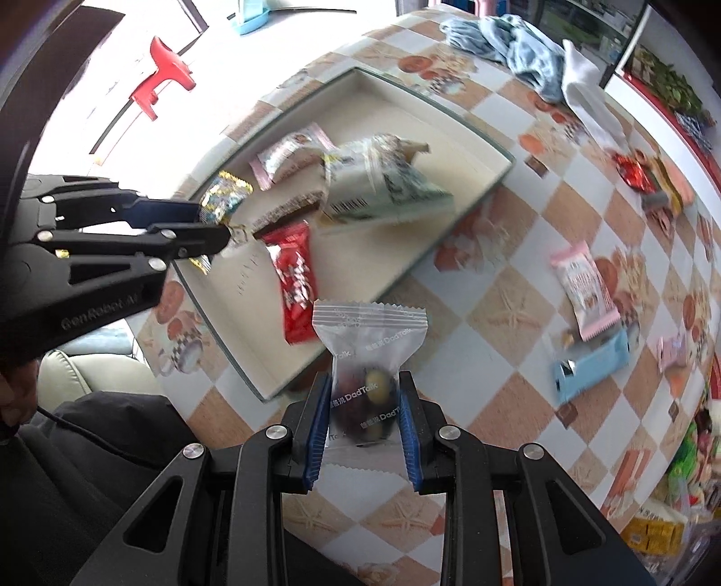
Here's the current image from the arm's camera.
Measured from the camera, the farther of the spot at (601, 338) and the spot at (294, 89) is the spot at (294, 89).
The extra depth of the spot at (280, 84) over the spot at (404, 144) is 0.09 m.
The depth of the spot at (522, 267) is 0.21 m.
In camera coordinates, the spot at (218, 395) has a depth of 0.23 m.
